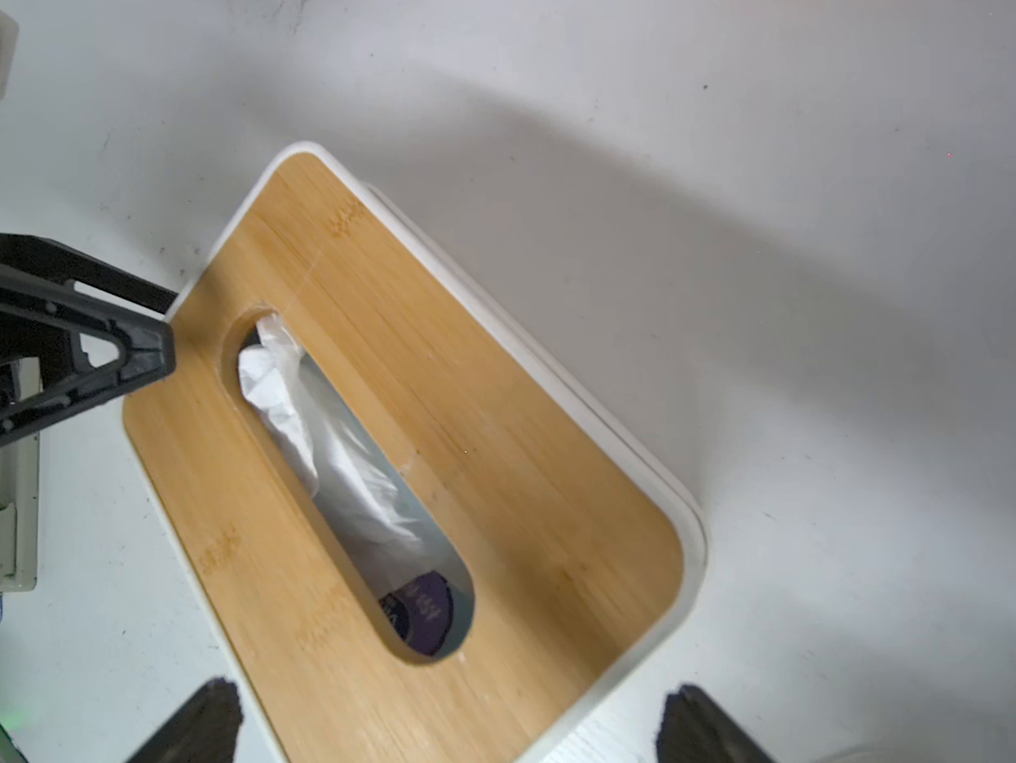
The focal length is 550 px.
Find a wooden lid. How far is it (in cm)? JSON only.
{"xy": [497, 509], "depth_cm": 14.6}
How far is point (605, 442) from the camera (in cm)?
13.7
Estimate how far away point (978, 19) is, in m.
0.186
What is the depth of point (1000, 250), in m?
0.179
